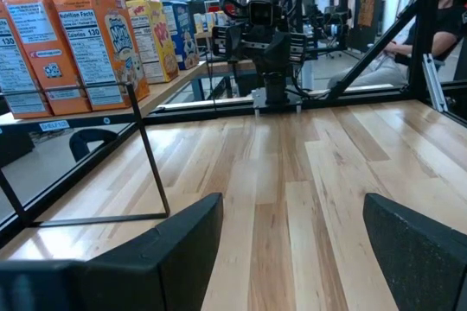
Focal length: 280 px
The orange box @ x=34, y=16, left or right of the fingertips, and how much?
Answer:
Left 9.8 in
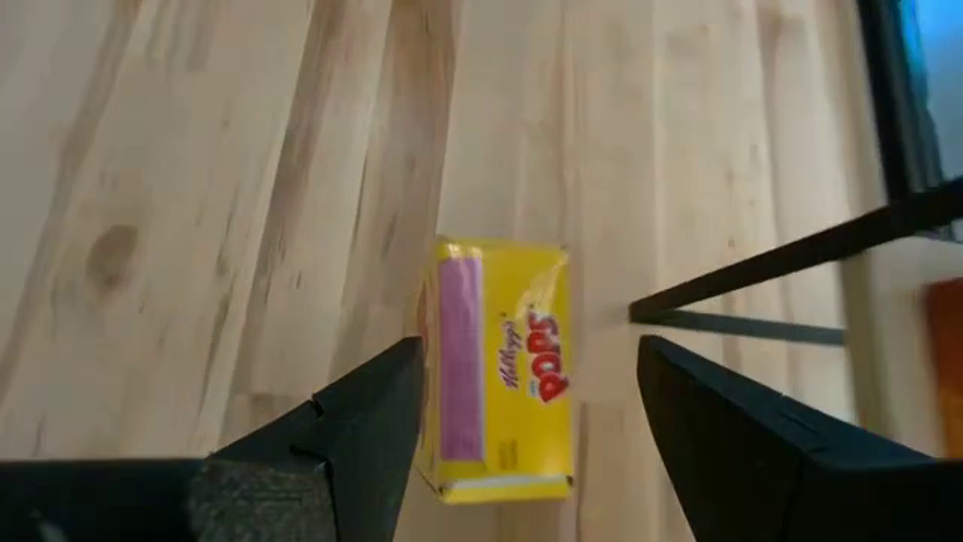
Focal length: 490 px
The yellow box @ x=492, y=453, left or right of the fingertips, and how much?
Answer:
Left 0.4 in
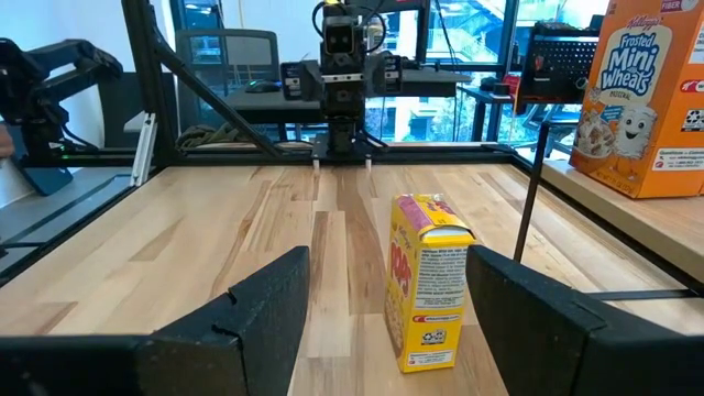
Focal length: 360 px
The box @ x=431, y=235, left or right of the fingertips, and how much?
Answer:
Right 1.4 in
